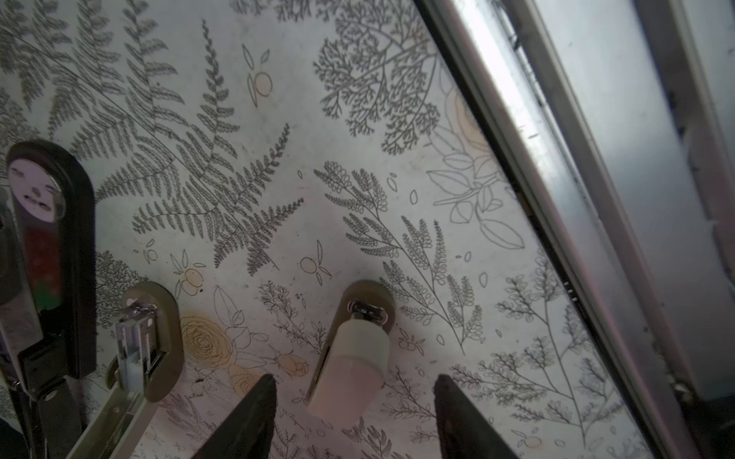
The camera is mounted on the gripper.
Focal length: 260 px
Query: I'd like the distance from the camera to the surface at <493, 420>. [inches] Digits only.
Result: 5.8
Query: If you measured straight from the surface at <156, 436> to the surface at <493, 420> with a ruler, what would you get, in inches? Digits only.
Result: 10.0
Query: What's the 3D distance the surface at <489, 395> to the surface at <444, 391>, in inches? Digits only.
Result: 3.3
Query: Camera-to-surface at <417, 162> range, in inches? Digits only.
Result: 4.0
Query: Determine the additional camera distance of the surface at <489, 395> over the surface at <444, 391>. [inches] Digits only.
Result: 2.4
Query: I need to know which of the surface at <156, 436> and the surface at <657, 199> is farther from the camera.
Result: surface at <156, 436>
